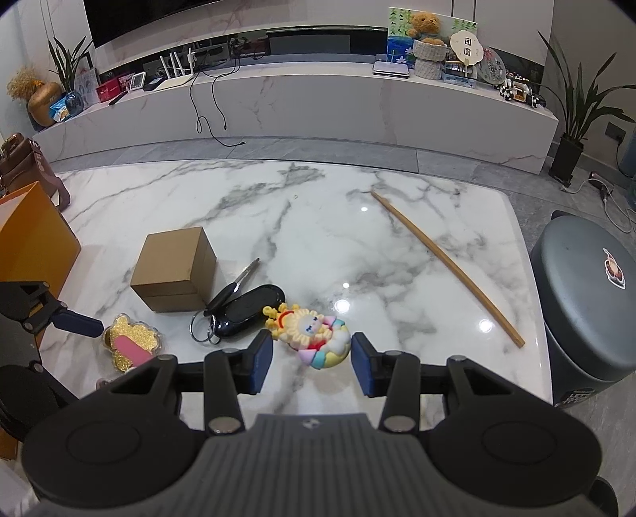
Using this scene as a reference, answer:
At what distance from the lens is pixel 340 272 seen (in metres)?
0.261

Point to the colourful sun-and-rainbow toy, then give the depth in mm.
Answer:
(312, 338), 140 mm

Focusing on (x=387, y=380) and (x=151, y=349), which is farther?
(x=151, y=349)

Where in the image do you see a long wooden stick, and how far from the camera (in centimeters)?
[451, 264], 25.3 centimeters

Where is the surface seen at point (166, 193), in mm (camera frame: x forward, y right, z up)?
(360, -197, 101)

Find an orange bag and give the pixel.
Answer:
(32, 239)

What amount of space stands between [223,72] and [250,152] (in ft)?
1.492

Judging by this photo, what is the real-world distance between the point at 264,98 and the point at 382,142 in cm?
53.6

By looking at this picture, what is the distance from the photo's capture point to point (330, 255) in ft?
0.897

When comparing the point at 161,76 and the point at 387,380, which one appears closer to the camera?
the point at 387,380

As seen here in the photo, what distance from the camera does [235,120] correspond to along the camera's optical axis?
1.215 m

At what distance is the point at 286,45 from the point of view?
1.140 m

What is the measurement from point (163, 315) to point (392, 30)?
53.38 inches

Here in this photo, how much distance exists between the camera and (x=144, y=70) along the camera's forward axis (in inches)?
49.17

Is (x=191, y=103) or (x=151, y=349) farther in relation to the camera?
(x=191, y=103)

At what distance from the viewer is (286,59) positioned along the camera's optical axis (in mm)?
1186

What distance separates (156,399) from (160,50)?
1.837 m

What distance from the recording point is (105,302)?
0.253 m

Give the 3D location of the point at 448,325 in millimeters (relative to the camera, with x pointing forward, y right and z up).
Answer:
(221, 109, -46)

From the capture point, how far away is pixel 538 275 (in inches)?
10.95
